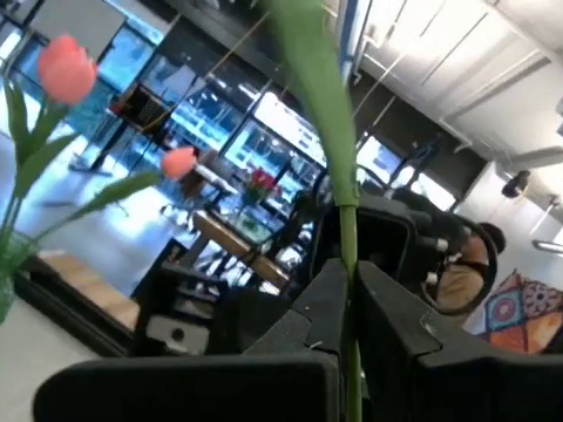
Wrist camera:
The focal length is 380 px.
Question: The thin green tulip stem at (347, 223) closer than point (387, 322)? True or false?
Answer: false

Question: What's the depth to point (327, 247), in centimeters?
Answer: 18.8 centimeters

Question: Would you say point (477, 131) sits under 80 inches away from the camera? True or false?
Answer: false

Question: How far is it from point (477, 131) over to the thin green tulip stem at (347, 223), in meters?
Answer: 5.053 meters

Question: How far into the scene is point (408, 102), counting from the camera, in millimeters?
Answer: 4830 millimeters

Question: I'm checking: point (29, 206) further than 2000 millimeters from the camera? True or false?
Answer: true

